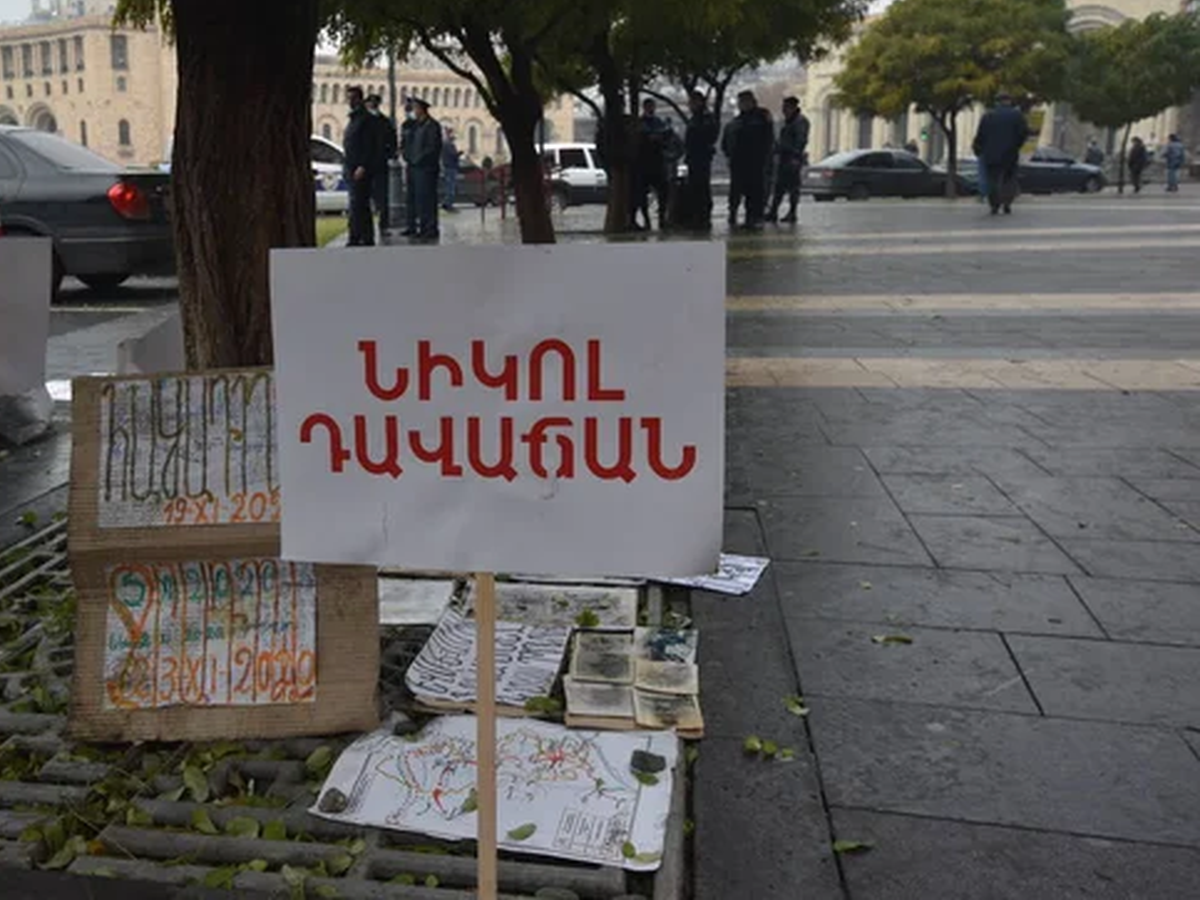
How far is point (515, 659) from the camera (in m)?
3.082
